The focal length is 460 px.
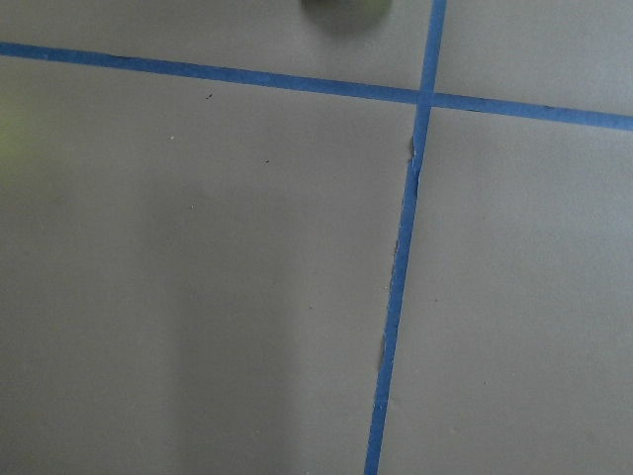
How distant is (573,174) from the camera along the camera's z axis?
333 mm

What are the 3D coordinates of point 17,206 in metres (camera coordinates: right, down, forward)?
(-0.233, -0.023, 0.354)

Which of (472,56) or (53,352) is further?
(53,352)

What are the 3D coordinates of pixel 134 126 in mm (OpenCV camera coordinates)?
(-139, -83, 347)

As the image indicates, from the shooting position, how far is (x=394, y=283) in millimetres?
344

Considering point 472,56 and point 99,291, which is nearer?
point 472,56

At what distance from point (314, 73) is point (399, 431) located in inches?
10.93

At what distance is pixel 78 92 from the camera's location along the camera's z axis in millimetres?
347

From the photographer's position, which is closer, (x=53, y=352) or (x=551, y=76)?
(x=551, y=76)

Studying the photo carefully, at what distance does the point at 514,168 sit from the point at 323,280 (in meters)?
0.163

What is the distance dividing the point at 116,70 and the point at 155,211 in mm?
110

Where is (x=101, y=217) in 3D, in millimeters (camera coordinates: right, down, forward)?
(-166, -14, 352)

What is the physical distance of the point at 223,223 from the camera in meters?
0.347

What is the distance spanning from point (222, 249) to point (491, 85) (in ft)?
0.764

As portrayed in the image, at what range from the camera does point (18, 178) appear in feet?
1.158

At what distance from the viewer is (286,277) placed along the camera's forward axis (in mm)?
347

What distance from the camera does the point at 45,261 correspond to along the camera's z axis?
35.6 cm

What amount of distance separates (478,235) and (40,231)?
335 millimetres

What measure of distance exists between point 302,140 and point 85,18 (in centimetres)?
18.8

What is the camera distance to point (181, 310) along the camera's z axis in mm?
353

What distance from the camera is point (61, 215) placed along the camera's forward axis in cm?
35.3
